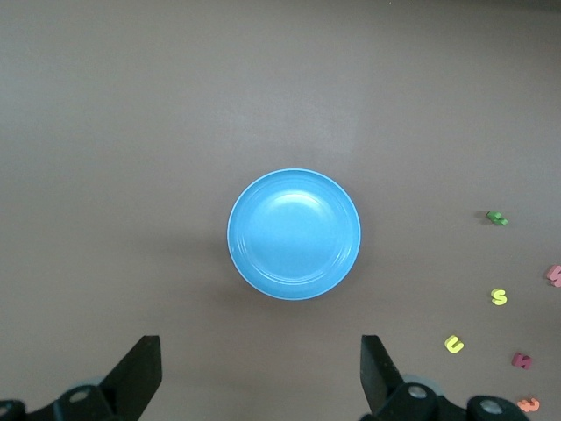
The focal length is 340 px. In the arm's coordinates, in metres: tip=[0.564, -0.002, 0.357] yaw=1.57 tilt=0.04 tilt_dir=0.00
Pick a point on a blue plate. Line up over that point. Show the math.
Blue plate: at (293, 224)
Where the gripper would land: (276, 224)
Error right in the picture ≈ 0.025 m
Error up in the picture ≈ 0.000 m
Picture right, in the arm's axes = (cos(yaw), sin(yaw)) = (cos(1.57), sin(1.57)) = (0.001, 1.000)
Picture up, in the arm's axes = (-sin(yaw), cos(yaw)) = (-1.000, 0.001)
Move = error right × picture right + error up × picture up = 0.025 × (0.001, 1.000) + 0.000 × (-1.000, 0.001) = (0.000, 0.025) m
Target = tip + move = (0.564, -0.002) + (0.000, 0.025) = (0.564, 0.023) m
Length of the move = √(0.000² + 0.025²) = 0.025 m
Lined up already (within 0.02 m)? 0.025 ≥ 0.02, so no
